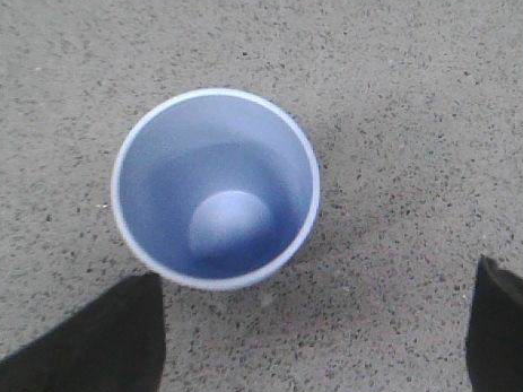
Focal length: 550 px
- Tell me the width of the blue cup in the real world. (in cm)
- Around 7.8 centimeters
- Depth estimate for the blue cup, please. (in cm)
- Around 31.1 centimeters
